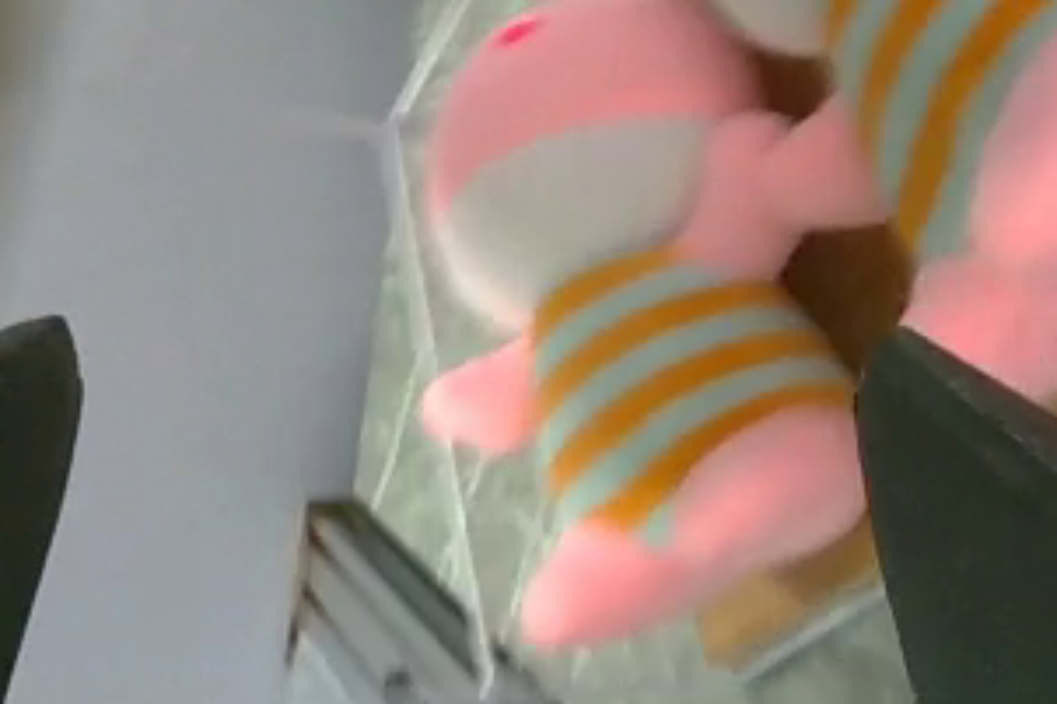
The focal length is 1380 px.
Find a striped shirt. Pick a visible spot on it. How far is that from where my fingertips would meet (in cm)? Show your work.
Where the fingertips would meet: at (457, 360), depth ~ 14.9 cm
Striped shirt: at (663, 355), depth ~ 33.3 cm
Ahead = object depth - fingertip depth = 33.3 - 14.9 = 18.4 cm
Right of the fingertips ~ 4.3 cm
Down from the fingertips ~ 2.2 cm
Distance = sqrt(ahead**2 + right**2 + down**2) = sqrt(18.4**2 + 4.3**2 + 2.2**2) = 19.0 cm
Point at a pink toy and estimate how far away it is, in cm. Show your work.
Position in the image: (607, 215)
Edge pixels: (495, 32), (744, 573)
Size in the image = sqrt((744 - 495)**2 + (573 - 32)**2) = 596 px
True size ~ 15.9 cm
Distance from the camera = focal length * true size / size in the image = 1380 * 15.9 / 596 = 36.8 cm
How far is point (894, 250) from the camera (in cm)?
34.9
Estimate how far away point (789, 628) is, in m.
0.377
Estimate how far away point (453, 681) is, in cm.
57.6
